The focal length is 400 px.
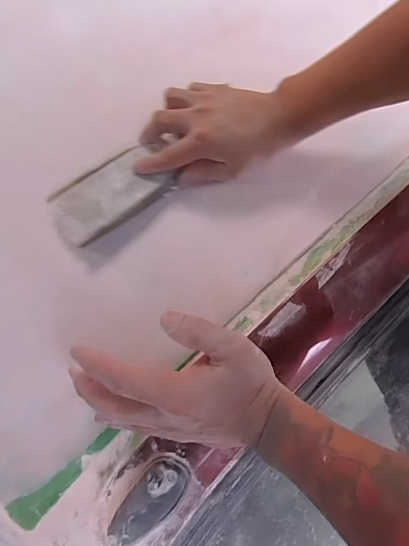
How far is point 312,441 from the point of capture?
0.860 ft

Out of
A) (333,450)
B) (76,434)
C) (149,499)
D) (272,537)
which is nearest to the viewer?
(333,450)

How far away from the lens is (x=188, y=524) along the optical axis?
13.99 inches

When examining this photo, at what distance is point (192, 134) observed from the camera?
359 mm

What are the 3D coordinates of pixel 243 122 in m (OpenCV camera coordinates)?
(0.036, -0.137, 0.348)

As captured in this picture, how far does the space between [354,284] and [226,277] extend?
0.398 feet

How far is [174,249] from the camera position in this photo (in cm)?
38.9

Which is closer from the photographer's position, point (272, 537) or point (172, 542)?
point (172, 542)

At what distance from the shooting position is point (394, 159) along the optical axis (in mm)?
393

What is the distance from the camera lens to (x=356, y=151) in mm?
399

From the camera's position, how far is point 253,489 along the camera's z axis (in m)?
0.380

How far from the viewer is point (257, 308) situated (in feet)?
1.208

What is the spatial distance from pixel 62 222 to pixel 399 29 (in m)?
0.340

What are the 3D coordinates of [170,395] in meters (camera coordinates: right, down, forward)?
(-0.022, 0.084, 0.286)

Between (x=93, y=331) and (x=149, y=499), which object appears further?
(x=93, y=331)

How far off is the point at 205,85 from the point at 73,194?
171 mm

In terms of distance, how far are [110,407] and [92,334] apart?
0.297 feet

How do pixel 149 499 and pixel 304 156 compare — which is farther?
pixel 304 156

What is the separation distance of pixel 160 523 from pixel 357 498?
0.184 m

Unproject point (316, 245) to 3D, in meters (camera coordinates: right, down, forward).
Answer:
(0.111, -0.027, 0.377)

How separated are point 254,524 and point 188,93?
42.5 cm

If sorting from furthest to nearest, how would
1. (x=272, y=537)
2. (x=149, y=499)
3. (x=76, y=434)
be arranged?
(x=272, y=537), (x=76, y=434), (x=149, y=499)

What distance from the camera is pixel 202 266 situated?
1.255ft
